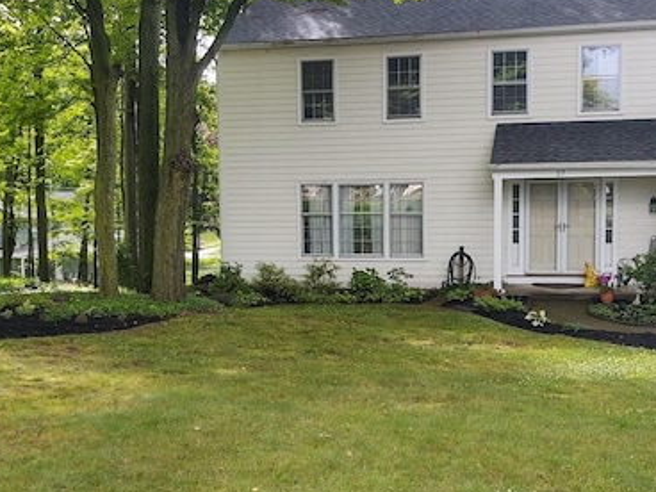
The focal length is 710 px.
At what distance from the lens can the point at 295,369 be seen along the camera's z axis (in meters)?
7.25

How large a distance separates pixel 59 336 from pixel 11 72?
359 inches

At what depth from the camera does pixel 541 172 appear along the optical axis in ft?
39.9

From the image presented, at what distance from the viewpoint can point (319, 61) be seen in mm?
14058

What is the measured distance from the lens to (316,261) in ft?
46.5

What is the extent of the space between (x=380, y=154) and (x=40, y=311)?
6.67m

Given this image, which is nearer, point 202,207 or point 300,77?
point 300,77

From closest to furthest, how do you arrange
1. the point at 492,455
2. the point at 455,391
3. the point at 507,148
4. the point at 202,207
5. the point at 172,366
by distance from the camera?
the point at 492,455 < the point at 455,391 < the point at 172,366 < the point at 507,148 < the point at 202,207

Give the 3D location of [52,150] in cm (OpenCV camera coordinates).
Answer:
(-841, -293, 2243)

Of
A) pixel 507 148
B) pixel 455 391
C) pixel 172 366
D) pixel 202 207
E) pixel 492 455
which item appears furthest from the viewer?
pixel 202 207

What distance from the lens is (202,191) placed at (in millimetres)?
25258

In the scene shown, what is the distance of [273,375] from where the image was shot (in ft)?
22.9

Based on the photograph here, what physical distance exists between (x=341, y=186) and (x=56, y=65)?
9.11m

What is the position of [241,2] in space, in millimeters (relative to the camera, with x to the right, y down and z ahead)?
(-1316, -3742, 11019)

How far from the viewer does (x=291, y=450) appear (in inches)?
184

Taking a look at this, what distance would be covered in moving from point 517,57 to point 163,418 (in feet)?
33.5

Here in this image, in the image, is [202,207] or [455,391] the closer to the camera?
[455,391]

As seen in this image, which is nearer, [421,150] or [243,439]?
[243,439]

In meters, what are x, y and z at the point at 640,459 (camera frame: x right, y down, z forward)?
(2.01, 1.37, 4.43)

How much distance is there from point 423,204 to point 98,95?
238 inches

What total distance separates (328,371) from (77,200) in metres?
20.2

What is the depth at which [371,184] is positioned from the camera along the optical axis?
1391 cm

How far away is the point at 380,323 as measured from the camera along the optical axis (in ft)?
33.9
